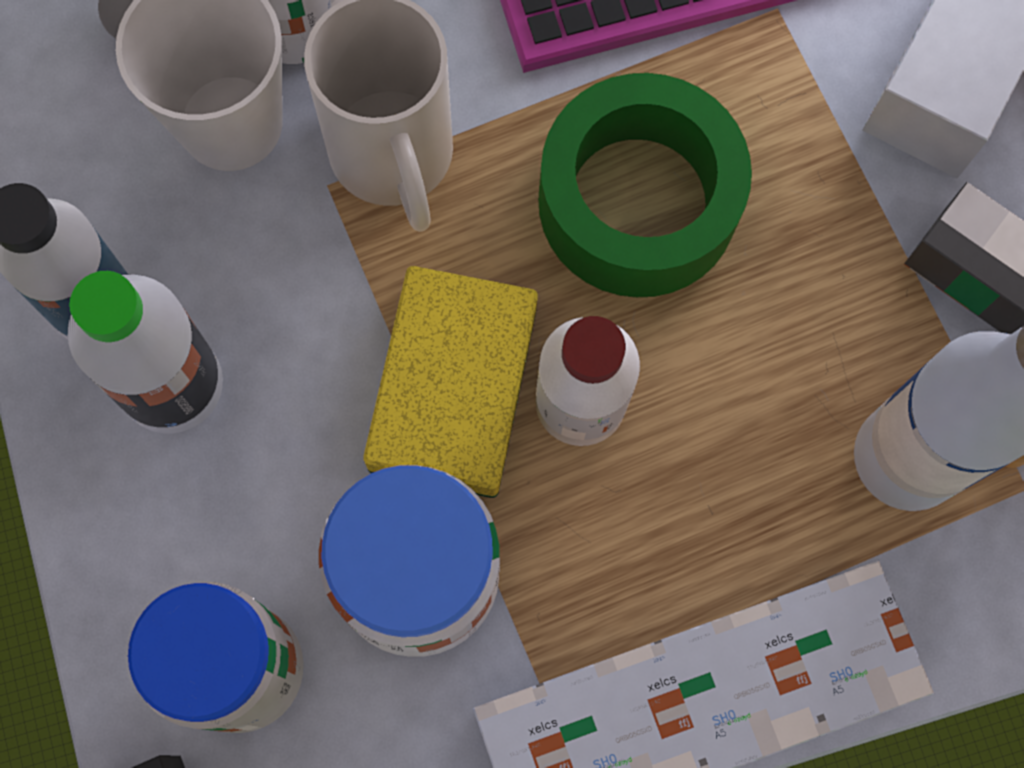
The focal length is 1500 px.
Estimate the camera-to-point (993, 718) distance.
Around 1624 millimeters
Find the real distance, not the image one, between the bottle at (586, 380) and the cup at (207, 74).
Around 303 millimeters
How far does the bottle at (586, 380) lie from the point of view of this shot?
Around 711 millimeters
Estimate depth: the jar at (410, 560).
Around 693 millimeters
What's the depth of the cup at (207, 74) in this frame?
Around 847 millimeters
